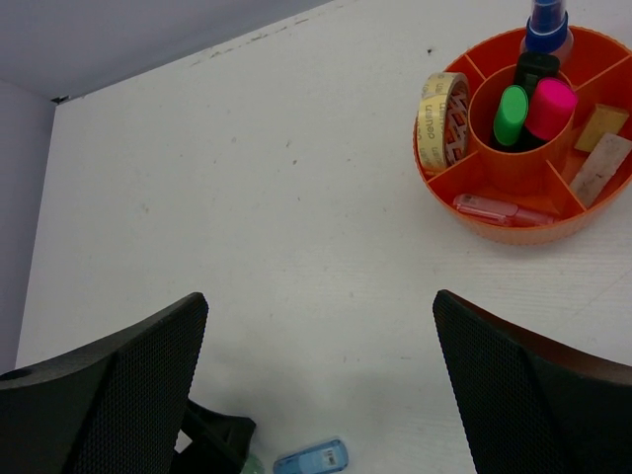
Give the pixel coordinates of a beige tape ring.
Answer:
(441, 118)

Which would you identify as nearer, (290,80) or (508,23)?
(508,23)

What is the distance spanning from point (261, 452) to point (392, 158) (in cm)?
34.7

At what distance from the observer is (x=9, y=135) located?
0.731 m

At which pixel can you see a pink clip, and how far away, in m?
(494, 209), 0.306 m

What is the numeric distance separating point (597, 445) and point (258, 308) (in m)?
0.414

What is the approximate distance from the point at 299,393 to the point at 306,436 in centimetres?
4.3

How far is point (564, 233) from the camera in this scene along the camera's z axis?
0.921ft

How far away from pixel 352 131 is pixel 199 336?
34.4 centimetres

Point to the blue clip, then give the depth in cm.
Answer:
[311, 459], 37.9 cm

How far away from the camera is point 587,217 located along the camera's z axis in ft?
0.822

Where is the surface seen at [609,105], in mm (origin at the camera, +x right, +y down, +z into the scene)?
(207, -100, 278)

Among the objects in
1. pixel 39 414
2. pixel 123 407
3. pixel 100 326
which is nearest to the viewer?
pixel 39 414

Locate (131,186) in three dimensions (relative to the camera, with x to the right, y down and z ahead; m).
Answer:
(-0.302, -0.090, 0.607)

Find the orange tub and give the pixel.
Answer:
[513, 227]

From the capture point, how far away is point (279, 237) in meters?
0.457

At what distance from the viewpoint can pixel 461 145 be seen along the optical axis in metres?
0.292

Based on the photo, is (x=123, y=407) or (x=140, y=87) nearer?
(x=123, y=407)

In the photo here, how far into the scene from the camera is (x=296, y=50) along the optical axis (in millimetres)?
495

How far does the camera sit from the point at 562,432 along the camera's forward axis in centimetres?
7.1

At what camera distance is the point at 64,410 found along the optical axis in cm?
6.8
